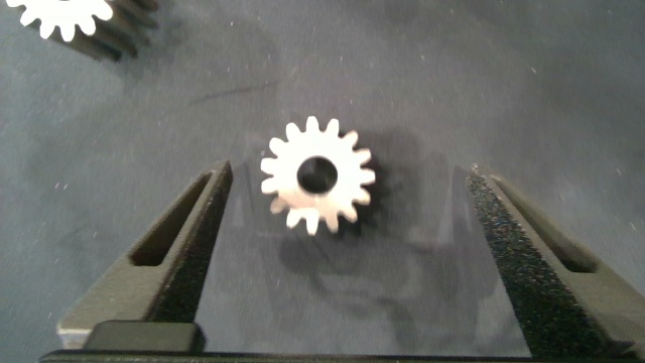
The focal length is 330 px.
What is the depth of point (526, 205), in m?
0.10
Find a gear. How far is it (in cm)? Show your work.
Pixel: (314, 144)
Edges: (272, 175), (374, 175)
Size in the image = 374 − 272 = 102 px
Actual size ≈ 3.8 cm
Distance from the camera = focal length × actual size / size in the image = 330 × 3.8 / 102 = 12.3 cm
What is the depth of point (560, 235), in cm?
8.8
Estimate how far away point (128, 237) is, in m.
0.15
